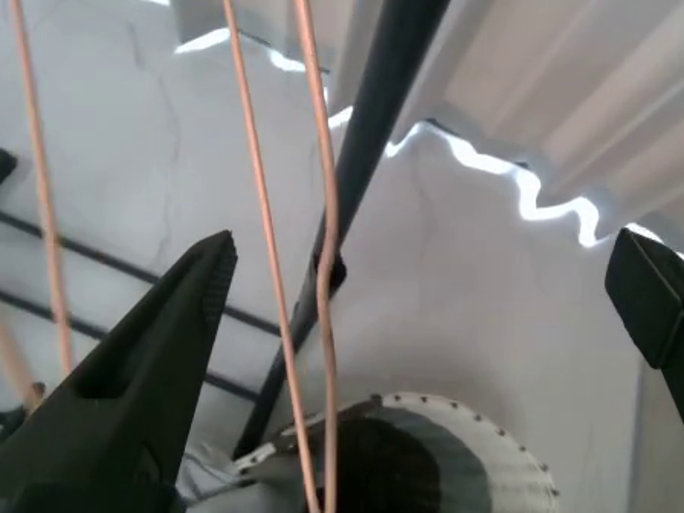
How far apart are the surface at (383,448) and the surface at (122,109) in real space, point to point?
I get 96.5 cm.
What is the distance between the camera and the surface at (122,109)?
I'd say 119.9 cm.
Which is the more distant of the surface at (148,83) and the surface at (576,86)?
The surface at (148,83) is further.
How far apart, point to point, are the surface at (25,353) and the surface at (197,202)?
I get 45.2 cm.
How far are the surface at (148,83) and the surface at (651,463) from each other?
The distance is about 151.0 cm.
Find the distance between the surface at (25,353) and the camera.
I'd estimate 101.2 cm.
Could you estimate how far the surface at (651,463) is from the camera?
It's 109.9 cm away.
